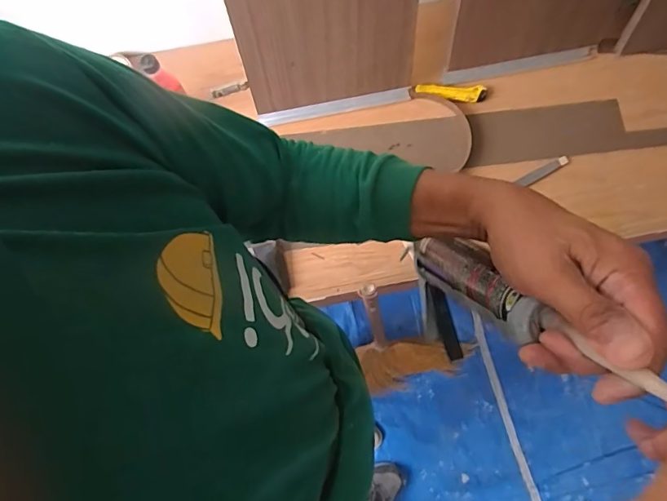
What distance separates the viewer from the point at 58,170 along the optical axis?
0.711 feet

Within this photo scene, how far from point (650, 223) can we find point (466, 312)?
65.1 centimetres

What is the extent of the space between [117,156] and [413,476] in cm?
142.9

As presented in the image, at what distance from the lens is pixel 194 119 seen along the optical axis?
32.7 centimetres

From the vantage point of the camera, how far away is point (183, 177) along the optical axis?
0.928 feet

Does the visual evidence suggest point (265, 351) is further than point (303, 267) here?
No

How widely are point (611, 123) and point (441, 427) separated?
3.199ft

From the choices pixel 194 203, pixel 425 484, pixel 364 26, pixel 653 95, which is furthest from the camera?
pixel 425 484

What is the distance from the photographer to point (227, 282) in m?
0.30

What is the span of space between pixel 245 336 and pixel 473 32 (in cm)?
83.1

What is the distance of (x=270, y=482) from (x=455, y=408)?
1.27m

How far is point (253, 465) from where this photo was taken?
280 mm

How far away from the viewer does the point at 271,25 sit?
0.79 m

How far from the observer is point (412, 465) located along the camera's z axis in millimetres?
1413

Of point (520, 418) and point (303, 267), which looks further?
point (520, 418)

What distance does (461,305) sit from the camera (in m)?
1.47

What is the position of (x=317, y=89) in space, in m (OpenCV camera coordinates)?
(-0.031, -0.313, 0.904)

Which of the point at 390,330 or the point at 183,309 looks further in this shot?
the point at 390,330

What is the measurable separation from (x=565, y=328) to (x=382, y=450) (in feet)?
4.09

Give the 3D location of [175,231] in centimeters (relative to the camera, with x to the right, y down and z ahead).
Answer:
(-8.9, -1.1, 26.2)

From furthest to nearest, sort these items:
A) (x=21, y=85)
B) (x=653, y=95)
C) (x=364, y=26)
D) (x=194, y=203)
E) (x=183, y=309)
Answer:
(x=653, y=95)
(x=364, y=26)
(x=194, y=203)
(x=183, y=309)
(x=21, y=85)

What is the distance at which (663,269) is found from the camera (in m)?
1.49

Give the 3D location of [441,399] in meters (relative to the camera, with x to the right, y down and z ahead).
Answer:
(0.339, 0.467, 1.461)
